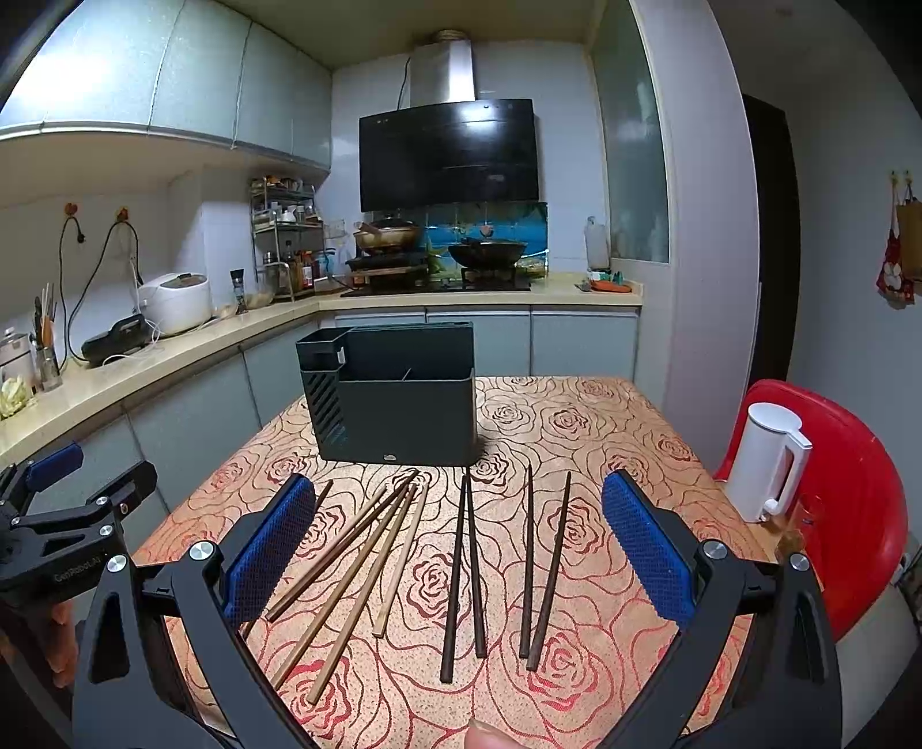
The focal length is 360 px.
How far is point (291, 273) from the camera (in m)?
1.41
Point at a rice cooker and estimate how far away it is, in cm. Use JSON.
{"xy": [174, 302], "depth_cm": 87.7}
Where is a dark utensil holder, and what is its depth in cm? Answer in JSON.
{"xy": [389, 393], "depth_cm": 39.9}
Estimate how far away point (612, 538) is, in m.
0.29
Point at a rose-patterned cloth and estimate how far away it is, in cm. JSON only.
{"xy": [581, 669], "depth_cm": 17.0}
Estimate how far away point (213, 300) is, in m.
1.12
